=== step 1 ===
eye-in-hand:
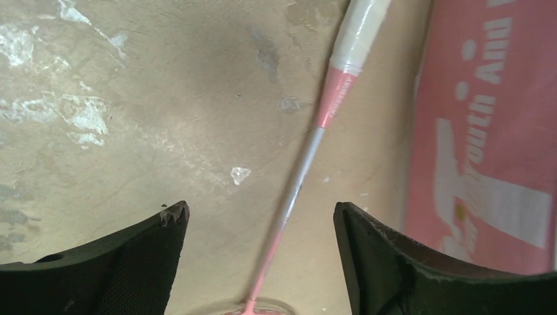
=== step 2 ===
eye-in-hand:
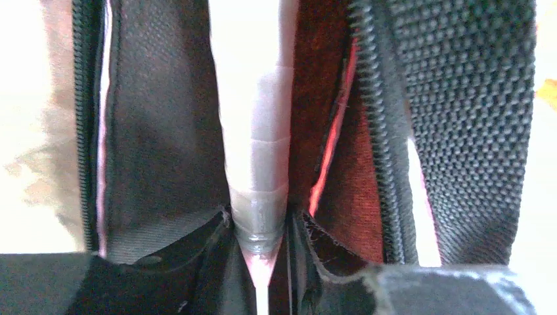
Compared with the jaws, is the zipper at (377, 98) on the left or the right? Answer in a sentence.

The side of the gripper that the zipper at (377, 98) is on is the right.

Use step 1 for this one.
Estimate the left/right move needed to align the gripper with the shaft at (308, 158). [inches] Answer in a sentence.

The TCP must translate sideways to align with the shaft at (308, 158), by 1.2 inches to the right.

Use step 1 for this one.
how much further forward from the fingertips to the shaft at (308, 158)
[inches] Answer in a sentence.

The along-axis distance from the fingertips to the shaft at (308, 158) works out to 3.4 inches.

